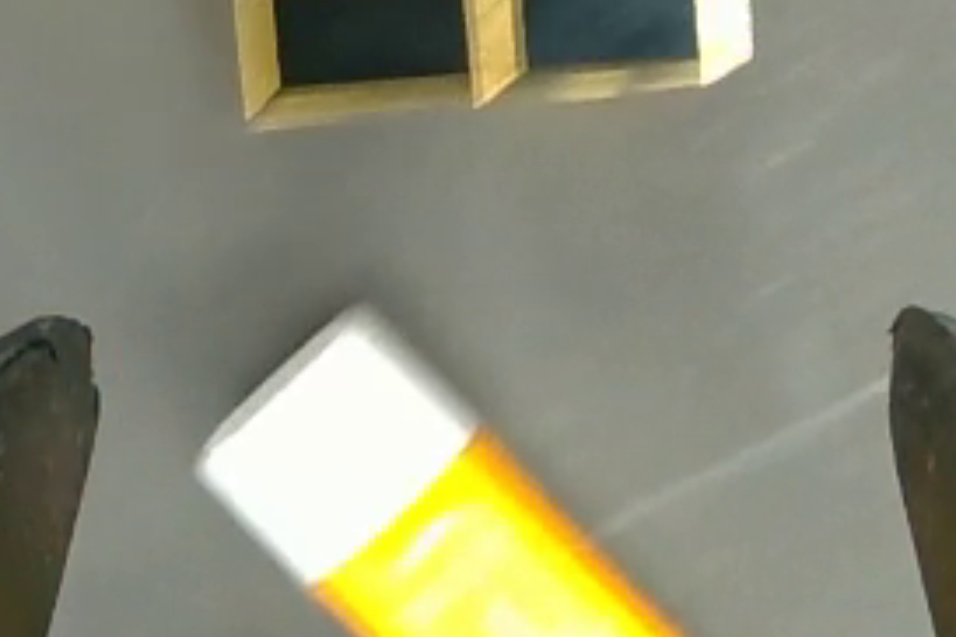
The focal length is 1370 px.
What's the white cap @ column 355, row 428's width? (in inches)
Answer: I'd put it at 1.5 inches.
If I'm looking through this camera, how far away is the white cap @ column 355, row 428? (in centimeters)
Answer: The white cap @ column 355, row 428 sits about 21.3 centimeters away.
